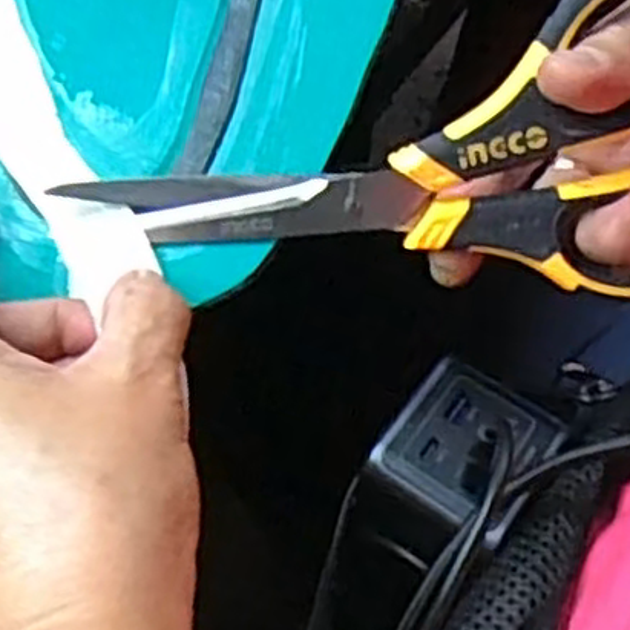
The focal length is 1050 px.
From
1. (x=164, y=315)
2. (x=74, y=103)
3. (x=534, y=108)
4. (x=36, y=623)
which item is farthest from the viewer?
(x=74, y=103)

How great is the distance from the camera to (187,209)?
29.5 centimetres

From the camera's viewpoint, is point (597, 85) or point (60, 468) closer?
point (60, 468)

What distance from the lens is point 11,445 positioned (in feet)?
0.69

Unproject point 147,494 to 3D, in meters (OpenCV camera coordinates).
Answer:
(-0.033, 0.035, 0.210)

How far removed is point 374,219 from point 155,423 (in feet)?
0.33

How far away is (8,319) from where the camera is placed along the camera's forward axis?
27.3 centimetres

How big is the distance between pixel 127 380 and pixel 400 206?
0.337ft

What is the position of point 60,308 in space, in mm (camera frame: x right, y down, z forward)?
(-68, -2, 276)

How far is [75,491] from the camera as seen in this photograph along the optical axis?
204 millimetres

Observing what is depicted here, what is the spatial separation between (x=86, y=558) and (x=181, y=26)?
0.596ft

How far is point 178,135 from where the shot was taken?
1.008ft

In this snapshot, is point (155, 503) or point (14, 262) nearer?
point (155, 503)

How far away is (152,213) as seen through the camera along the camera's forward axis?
0.30m

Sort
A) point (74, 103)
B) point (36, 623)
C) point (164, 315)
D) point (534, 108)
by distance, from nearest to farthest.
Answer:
point (36, 623)
point (164, 315)
point (534, 108)
point (74, 103)

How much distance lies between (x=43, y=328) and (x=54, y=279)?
24mm

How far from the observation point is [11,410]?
8.47 inches

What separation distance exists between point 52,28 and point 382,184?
11.6 centimetres

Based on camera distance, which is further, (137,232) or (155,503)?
(137,232)

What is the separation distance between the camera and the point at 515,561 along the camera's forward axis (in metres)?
0.29

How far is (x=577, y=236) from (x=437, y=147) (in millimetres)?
49

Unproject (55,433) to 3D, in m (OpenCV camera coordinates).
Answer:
(-0.053, 0.024, 0.213)

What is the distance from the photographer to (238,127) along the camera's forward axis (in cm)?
31.0
